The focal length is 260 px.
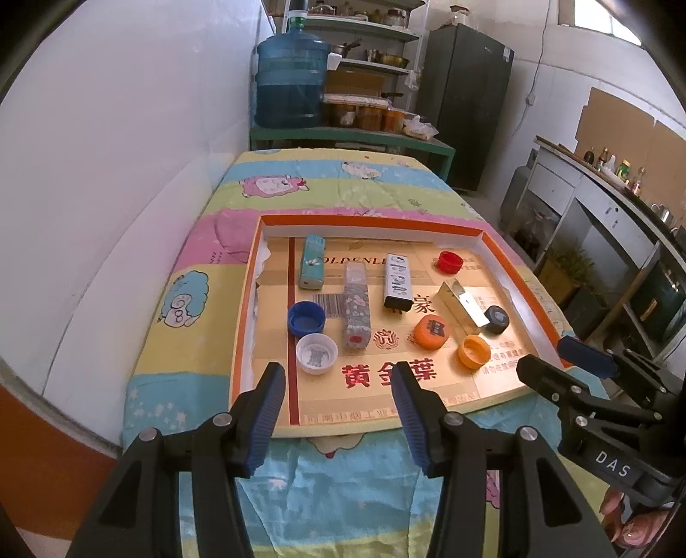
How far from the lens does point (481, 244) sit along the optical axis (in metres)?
0.328

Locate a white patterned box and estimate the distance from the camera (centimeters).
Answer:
(398, 279), 24.7 centimeters

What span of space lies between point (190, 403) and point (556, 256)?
1.520 m

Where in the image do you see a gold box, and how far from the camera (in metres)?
(461, 307), 0.232 metres

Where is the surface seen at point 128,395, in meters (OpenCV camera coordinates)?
(-0.168, 0.076, 0.150)

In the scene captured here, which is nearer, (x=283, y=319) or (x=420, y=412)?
(x=420, y=412)

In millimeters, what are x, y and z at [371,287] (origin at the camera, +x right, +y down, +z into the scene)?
(31, -12, 255)

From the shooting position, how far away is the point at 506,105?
4.706 ft

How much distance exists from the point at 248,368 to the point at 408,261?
0.209m

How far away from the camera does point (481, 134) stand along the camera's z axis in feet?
5.294

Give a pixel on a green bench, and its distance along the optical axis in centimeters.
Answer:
[352, 136], 82.9 centimeters

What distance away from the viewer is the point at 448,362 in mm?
209

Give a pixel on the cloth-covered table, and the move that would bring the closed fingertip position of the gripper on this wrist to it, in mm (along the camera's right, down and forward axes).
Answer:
(299, 493), offset (-24, 84, -1)

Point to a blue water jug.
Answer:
(290, 82)

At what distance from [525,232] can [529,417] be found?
153.5cm

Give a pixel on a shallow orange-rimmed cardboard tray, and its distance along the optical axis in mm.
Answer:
(368, 221), 303 mm

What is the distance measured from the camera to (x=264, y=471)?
135mm

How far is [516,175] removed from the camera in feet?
4.398

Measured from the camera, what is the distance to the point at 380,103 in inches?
31.78

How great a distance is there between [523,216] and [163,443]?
1.731 meters

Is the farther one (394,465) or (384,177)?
(384,177)

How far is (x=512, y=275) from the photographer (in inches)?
10.76

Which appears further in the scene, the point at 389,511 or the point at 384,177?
the point at 384,177
